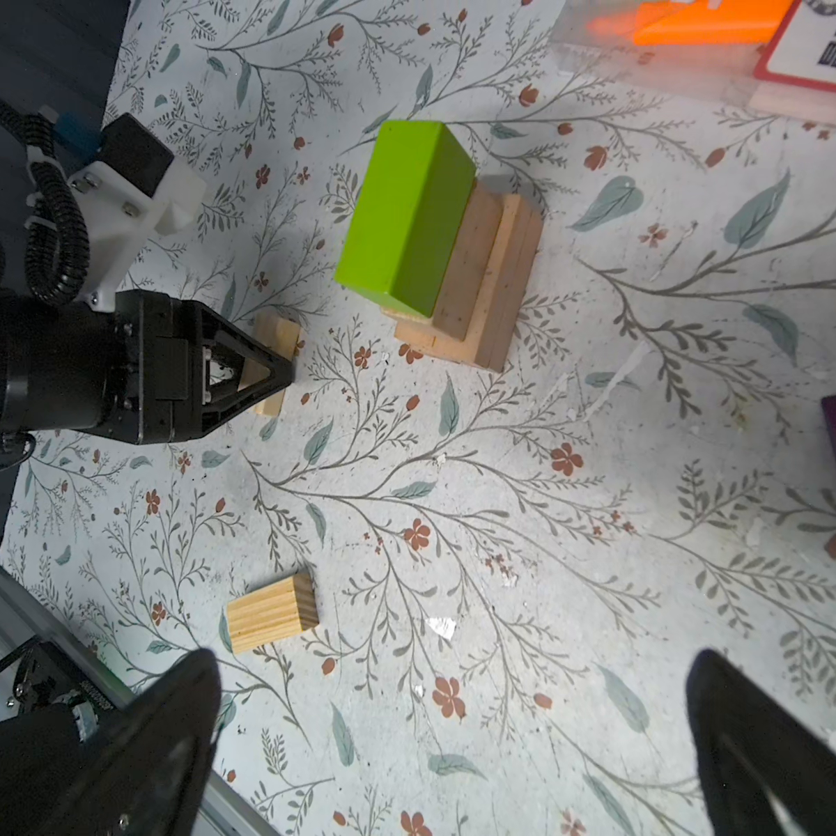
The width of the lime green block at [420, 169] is 3.8 cm.
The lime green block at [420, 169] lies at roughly 16.5 cm from the camera.
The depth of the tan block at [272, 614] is 27.3 cm.
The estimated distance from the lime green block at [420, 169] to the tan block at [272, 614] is 23.9 cm.
